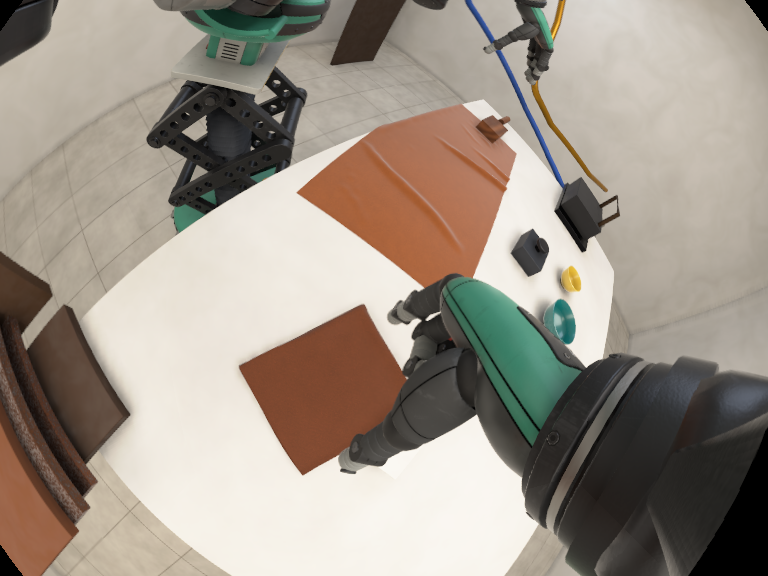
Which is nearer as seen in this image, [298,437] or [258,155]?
[298,437]

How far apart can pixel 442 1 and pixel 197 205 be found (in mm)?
918

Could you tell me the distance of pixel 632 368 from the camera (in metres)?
0.05

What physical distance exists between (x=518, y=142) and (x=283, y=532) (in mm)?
1485

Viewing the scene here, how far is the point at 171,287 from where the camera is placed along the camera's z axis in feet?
1.19

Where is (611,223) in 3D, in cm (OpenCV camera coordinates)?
(240.8, -68.3, 220.0)

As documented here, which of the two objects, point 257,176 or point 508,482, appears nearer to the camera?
point 508,482

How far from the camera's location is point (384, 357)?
475 mm

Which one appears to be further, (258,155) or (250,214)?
(258,155)

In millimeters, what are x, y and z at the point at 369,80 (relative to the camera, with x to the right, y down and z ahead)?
(-126, -1801, 1947)

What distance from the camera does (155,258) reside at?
36.1cm

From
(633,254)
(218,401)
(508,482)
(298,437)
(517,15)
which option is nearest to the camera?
(218,401)

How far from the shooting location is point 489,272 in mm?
657

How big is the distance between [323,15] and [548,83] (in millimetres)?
2633

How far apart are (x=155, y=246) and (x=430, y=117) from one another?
126.5 centimetres

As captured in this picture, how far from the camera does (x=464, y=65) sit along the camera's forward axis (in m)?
2.18

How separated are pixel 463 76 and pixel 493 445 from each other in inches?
129.29

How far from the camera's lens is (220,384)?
1.170ft

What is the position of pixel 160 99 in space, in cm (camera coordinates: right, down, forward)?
(-150.4, -126.8, 112.7)

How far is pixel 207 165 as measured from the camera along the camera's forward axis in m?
0.58

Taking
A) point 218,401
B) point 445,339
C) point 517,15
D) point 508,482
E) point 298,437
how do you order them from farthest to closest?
point 517,15 → point 508,482 → point 298,437 → point 218,401 → point 445,339

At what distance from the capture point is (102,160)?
0.89m

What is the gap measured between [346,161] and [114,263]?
119.5 cm
